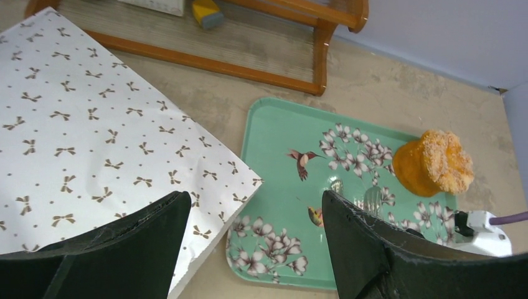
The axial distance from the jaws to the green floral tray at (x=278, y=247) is 0.088m.
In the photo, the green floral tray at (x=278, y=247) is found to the right of the gripper.
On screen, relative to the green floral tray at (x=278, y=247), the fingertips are higher.
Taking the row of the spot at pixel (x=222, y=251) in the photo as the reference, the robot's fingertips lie above it.
